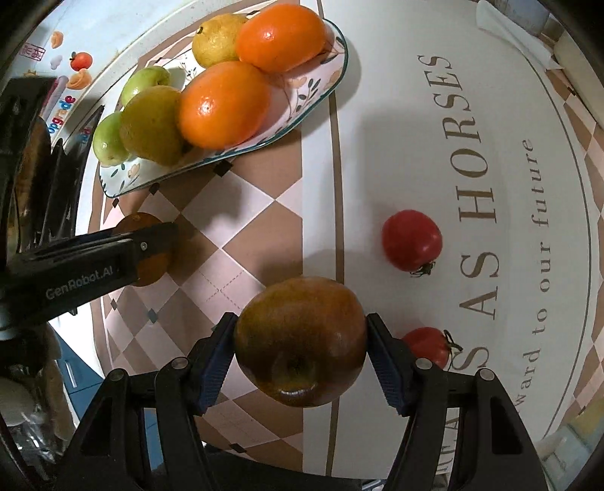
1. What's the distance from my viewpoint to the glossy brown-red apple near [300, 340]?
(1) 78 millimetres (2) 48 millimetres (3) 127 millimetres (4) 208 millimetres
1
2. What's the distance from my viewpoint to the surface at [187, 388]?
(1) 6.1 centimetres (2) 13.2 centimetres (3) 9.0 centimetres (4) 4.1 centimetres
1
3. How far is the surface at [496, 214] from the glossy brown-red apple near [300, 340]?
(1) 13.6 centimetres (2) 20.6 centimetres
1
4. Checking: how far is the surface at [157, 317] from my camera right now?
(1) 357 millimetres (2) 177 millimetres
2
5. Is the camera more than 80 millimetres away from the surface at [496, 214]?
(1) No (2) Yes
2
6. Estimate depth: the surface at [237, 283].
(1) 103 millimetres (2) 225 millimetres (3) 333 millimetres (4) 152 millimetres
4
